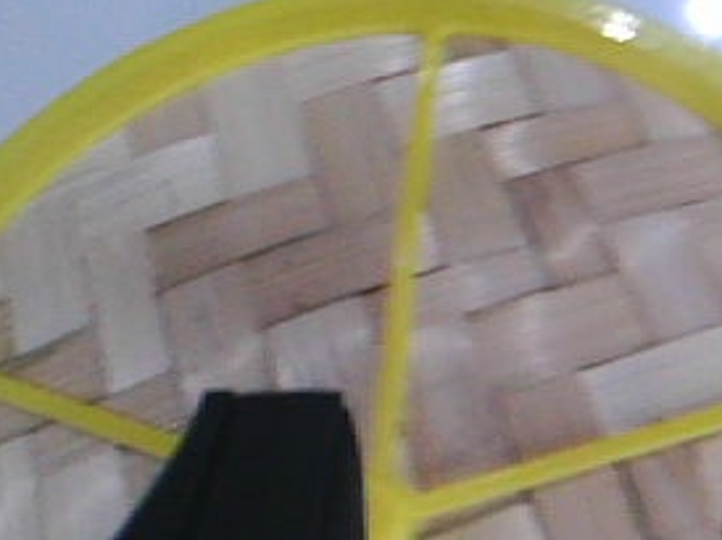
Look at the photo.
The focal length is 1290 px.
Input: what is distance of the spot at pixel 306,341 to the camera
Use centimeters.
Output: 24.0
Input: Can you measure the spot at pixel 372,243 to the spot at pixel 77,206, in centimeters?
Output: 5.7
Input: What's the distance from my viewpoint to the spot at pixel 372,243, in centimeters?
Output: 24.4
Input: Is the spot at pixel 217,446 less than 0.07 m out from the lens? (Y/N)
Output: N.
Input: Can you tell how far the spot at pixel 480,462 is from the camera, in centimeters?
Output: 22.7
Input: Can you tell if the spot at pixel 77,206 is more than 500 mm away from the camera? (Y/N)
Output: N.
